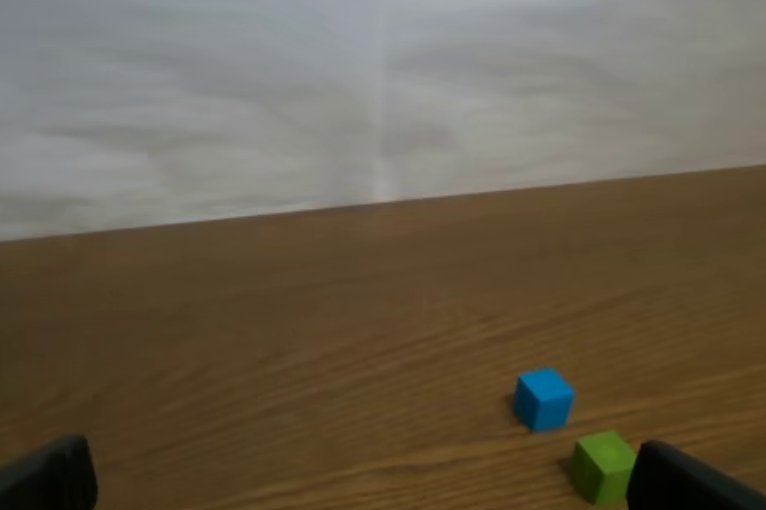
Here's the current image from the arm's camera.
The real width of the blue cube at <545, 394> is roughly 3.5cm.
Between the blue cube at <545, 394> and the green cube at <601, 464>, the distance is 5.4cm.
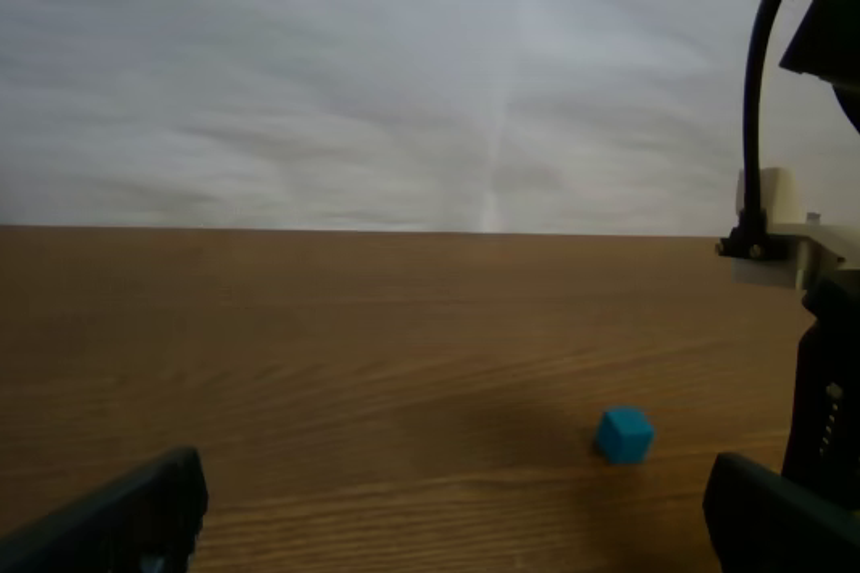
The real width of the small blue cube is roughly 3.8cm.
